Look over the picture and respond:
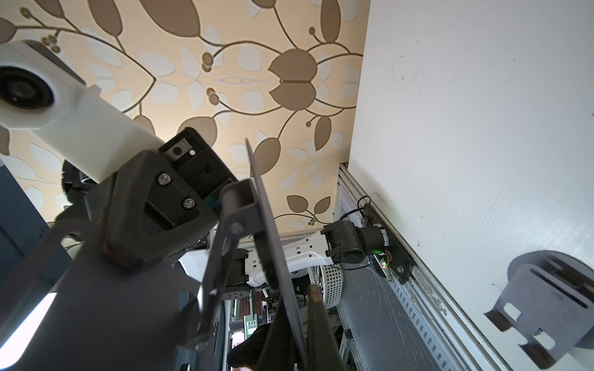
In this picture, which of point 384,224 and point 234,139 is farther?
point 234,139

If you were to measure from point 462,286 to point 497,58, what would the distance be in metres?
0.297

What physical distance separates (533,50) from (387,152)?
0.898ft

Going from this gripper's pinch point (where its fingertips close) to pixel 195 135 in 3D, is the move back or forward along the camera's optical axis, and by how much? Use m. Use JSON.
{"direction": "forward", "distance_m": 0.081}

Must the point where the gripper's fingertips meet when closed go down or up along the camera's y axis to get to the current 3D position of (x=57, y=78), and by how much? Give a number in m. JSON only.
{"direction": "up", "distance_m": 0.109}

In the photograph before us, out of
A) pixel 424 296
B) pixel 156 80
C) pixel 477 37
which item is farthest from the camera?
pixel 156 80

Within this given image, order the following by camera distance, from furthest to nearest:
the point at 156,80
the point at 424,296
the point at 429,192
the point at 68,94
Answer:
1. the point at 156,80
2. the point at 424,296
3. the point at 429,192
4. the point at 68,94

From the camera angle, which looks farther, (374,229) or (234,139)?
(234,139)

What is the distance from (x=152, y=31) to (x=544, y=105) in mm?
712

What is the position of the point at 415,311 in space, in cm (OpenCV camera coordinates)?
(23.1, 24.5, 42.2)

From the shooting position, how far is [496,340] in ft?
0.917

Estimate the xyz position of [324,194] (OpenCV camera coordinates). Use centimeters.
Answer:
(9.1, 4.8, 82.5)

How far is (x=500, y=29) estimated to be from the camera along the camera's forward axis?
0.795 feet

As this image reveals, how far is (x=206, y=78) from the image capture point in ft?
1.835

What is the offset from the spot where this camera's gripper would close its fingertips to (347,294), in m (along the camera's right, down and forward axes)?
(0.174, 0.344, 0.687)

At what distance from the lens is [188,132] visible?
0.567ft

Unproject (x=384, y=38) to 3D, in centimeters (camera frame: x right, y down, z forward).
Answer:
(18.0, -28.9, 45.1)

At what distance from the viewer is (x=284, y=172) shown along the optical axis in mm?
744

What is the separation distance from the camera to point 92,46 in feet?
1.586

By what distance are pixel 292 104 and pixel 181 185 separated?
54.3cm

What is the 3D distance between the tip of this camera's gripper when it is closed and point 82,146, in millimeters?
168

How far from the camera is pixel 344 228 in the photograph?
0.476 meters

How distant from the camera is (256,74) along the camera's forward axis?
0.576 meters

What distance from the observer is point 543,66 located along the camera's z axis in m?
0.209

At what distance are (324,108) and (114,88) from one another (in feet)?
1.856

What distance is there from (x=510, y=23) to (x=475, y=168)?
159mm
